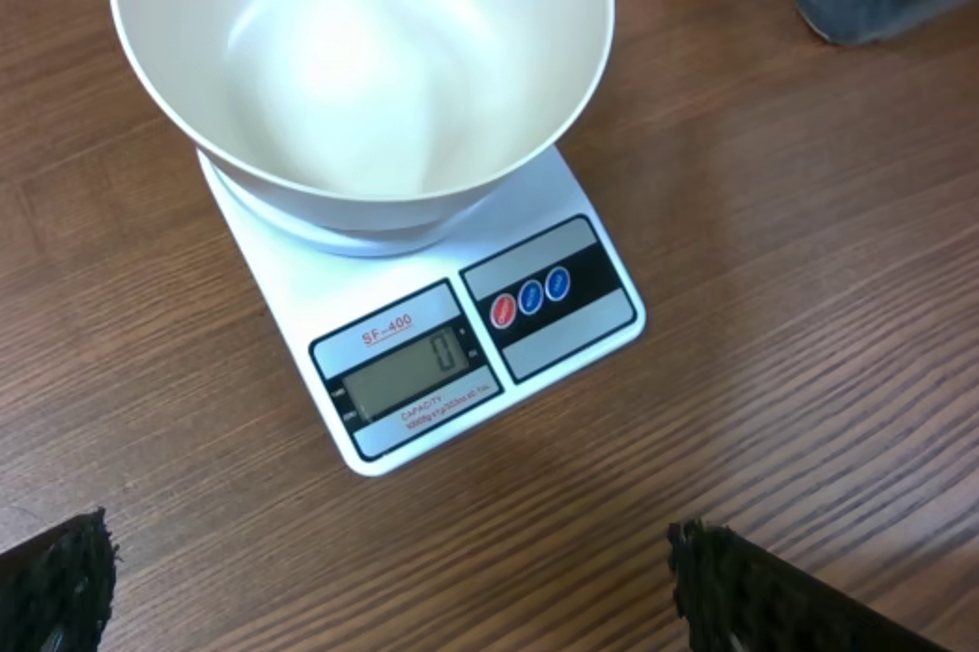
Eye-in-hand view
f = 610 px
> Not the length, the width: how wide is the display? Answer in millimetres.
20 millimetres
> Give the depth of the display relative to the camera. Answer in millimetres.
253 millimetres
> So how long's the display? Answer in millimetres.
52 millimetres
> How far is the scale from me, looking through this camera? Answer in millimetres.
261 millimetres
